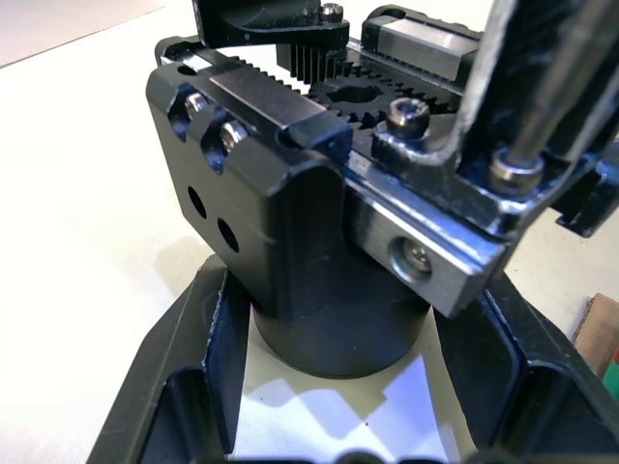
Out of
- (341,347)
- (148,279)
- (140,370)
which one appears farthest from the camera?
(148,279)

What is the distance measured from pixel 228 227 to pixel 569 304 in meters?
0.101

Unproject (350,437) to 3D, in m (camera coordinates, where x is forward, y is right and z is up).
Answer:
(0.087, 0.009, -0.048)

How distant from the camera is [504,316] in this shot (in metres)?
0.066

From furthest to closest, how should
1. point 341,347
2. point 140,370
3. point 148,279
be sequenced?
point 148,279 > point 341,347 > point 140,370

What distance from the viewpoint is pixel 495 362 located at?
0.213 ft

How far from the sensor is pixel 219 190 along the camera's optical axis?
6.1 cm

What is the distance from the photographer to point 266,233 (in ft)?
0.180

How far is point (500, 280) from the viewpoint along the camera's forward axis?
0.237 feet

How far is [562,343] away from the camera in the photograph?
2.43 inches

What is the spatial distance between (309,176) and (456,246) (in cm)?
2.1

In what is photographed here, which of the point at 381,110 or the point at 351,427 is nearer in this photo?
the point at 381,110

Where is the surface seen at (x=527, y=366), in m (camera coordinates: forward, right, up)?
(0.059, 0.034, -0.021)

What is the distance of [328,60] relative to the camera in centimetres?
7.7

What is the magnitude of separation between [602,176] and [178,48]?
80 millimetres

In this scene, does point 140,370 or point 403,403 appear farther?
point 403,403

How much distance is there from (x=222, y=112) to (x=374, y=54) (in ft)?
0.118

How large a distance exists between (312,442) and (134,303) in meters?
0.061

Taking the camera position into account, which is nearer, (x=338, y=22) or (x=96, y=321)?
(x=338, y=22)

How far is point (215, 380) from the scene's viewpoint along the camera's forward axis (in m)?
0.063

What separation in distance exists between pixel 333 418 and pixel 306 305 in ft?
0.129

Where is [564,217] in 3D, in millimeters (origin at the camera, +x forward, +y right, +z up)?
(65, 44, 2)

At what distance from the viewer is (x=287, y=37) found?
2.99 inches
